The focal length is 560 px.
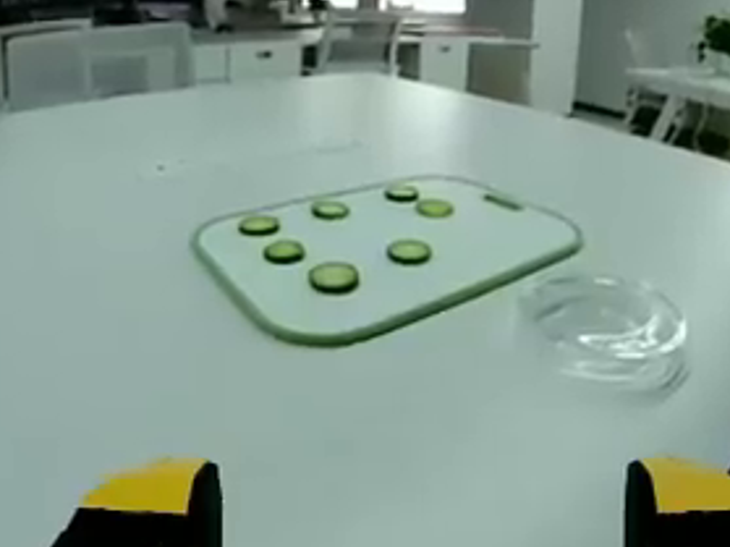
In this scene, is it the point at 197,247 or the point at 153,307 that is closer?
the point at 153,307

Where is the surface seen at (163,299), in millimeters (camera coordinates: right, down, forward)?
(-132, 20, 348)

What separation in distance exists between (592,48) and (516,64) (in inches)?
56.04

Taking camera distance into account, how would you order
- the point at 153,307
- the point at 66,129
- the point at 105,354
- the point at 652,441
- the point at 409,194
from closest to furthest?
the point at 652,441 → the point at 105,354 → the point at 153,307 → the point at 409,194 → the point at 66,129

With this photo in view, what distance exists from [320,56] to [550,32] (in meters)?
2.248

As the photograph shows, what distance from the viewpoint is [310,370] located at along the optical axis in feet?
0.961

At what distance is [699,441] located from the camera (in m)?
0.228

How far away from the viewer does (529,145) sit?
0.732 meters

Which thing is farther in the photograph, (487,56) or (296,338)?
(487,56)

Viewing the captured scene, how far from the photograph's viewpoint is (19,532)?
6.97 inches

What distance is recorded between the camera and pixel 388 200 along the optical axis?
507 mm

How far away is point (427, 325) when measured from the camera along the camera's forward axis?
33.2cm

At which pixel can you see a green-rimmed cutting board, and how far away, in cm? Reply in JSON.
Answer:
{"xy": [480, 260], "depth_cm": 40.0}

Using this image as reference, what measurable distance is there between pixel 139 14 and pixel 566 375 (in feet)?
19.970

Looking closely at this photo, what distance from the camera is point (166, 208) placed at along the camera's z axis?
0.492 m

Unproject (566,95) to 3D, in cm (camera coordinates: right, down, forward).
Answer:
(170.4, -148.8, 430.4)

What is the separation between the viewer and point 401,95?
1.062 meters

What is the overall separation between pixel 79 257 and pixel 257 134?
0.403 metres
